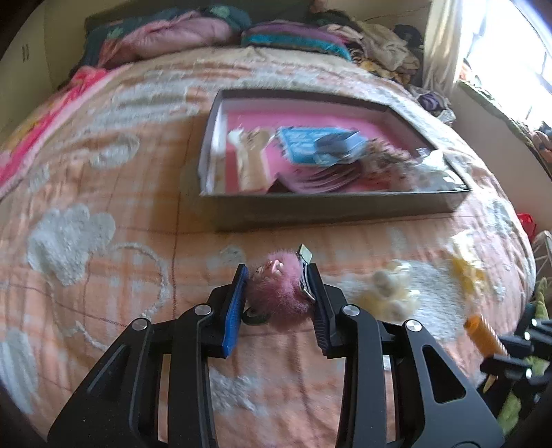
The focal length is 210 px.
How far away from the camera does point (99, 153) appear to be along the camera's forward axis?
20.2 centimetres

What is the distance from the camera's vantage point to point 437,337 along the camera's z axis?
11.8 centimetres

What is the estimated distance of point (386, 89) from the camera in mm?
536

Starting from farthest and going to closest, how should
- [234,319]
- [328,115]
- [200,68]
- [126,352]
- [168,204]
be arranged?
[200,68]
[328,115]
[168,204]
[234,319]
[126,352]

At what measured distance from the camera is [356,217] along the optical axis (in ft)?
0.55

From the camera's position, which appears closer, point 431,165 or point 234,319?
point 234,319

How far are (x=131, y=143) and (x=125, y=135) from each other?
1.46 inches

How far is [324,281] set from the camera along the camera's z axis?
0.14 m

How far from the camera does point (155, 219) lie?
15.5 centimetres

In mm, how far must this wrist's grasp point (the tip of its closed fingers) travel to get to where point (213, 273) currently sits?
42

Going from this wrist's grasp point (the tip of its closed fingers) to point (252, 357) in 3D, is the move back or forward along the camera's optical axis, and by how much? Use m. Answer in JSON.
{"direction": "back", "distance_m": 0.023}

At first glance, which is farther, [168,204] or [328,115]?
[328,115]

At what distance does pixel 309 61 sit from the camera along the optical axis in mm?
653

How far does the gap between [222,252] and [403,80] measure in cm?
195.7

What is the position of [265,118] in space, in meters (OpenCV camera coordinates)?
(-0.014, -0.142, 0.274)

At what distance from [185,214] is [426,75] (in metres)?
2.00

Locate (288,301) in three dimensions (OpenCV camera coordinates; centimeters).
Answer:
(0.6, 3.6, 8.9)

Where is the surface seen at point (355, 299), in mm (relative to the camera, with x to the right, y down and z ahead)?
(57, 57, 135)

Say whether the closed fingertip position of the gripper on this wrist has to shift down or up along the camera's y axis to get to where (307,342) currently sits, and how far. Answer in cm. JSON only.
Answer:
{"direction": "down", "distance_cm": 4.2}

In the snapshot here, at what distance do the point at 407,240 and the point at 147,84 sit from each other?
596 millimetres

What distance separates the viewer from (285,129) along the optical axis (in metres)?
0.26

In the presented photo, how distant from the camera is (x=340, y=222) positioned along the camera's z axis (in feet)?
0.56

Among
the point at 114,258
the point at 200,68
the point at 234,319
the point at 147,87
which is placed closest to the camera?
the point at 234,319

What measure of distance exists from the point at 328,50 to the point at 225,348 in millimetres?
1284

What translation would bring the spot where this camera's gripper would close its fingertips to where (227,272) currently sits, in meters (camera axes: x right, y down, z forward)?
(-0.032, 0.001, 0.007)

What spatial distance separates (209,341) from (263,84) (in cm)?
44.7

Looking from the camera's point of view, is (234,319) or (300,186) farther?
(300,186)
